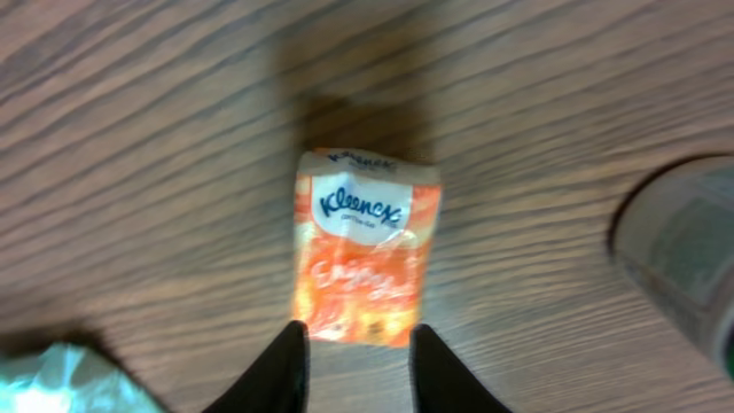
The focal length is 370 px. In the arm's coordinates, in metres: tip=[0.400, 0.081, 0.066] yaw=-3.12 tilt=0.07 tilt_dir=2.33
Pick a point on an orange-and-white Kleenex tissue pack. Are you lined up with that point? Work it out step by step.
Orange-and-white Kleenex tissue pack: at (368, 195)
Going straight down, the gripper lands at: (359, 270)
Offset right in the image ≈ 0.004 m
Offset up in the image ≈ 0.025 m
Image right, in the arm's axes = (cos(yaw), sin(yaw)) = (cos(-3.12), sin(-3.12)) = (-1.000, -0.022)
Image up, in the arm's axes = (-sin(yaw), cos(yaw)) = (0.022, -1.000)
Move = offset right * image right + offset up * image up = 0.004 * (-1.000, -0.022) + 0.025 * (0.022, -1.000) = (-0.003, -0.025) m
New position = tip + move = (0.400, 0.081) + (-0.003, -0.025) = (0.397, 0.056) m
Length of the move = sqrt((-0.003)^2 + (-0.025)^2) = 0.025 m
Lined up (within 0.02 m)? 0.025 >= 0.02, so no
